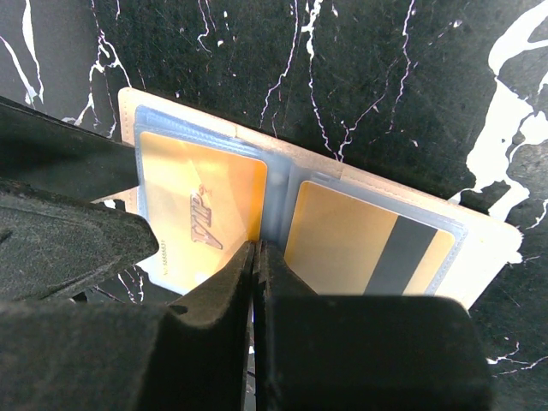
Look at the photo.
fingertip plane to the orange-yellow credit card at pixel column 204, row 192 (centimeters)	1.5
the orange-yellow credit card at pixel column 204, row 192 sideways correction (centimeters; count right as positive)	-2.2
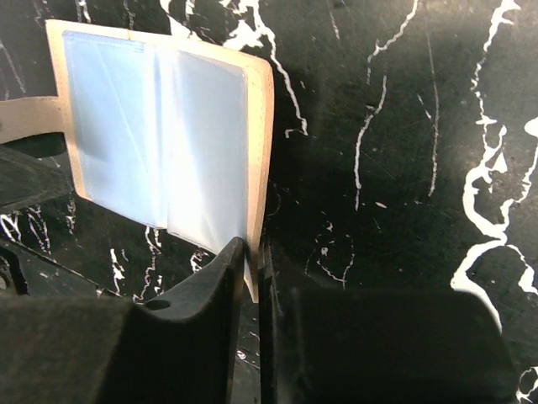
fingertip plane to the wallet at pixel column 163, row 117 (centimeters)	5.4
the wallet at pixel column 163, row 117 sideways correction (centimeters; use signs: + is right)	-4.3
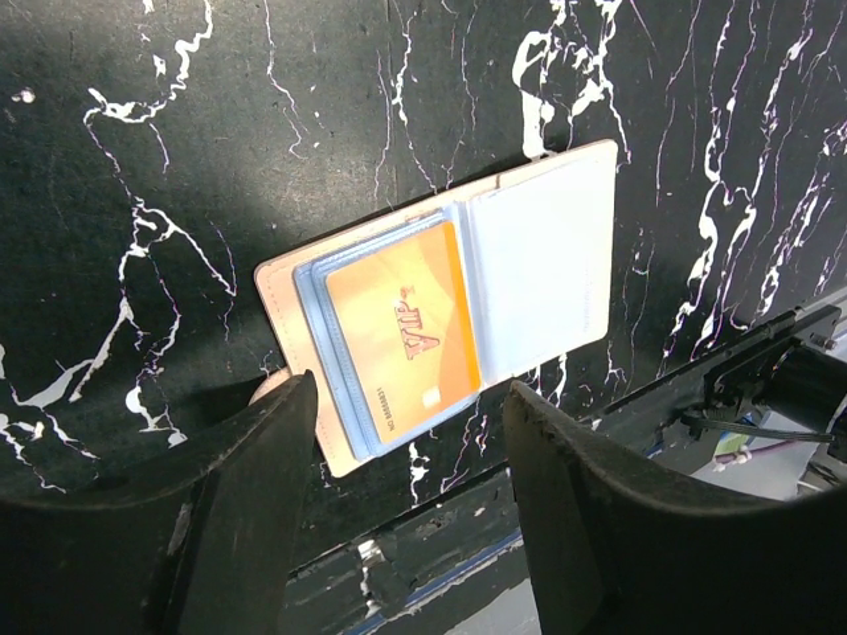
fingertip plane to the orange-yellow credit card at pixel column 399, row 298 (centimeters)	5.2
the orange-yellow credit card at pixel column 399, row 298 sideways correction (centimeters; count right as positive)	-0.4
